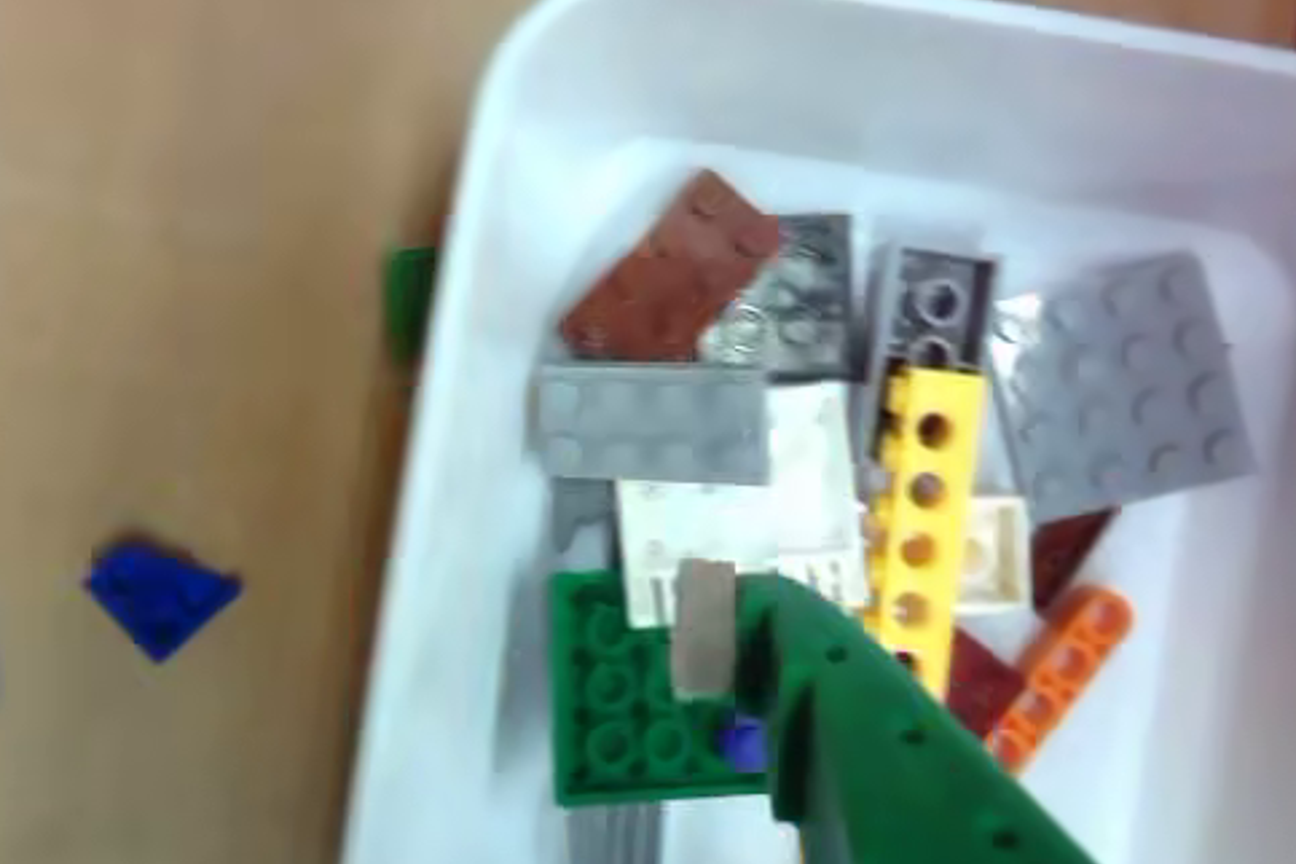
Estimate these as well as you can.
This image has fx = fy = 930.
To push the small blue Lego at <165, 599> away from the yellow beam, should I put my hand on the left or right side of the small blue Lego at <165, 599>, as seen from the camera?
right

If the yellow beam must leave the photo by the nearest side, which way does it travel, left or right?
right

